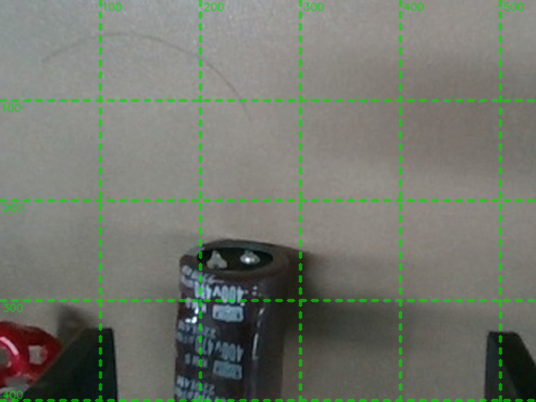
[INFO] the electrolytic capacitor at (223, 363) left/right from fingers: 2.1cm left
